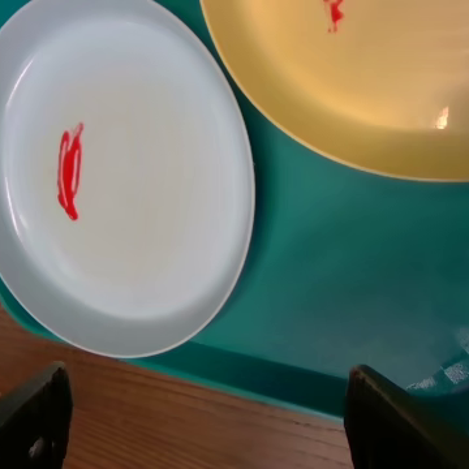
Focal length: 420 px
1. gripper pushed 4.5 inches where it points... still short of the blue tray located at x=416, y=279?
no
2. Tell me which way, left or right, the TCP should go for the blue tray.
right
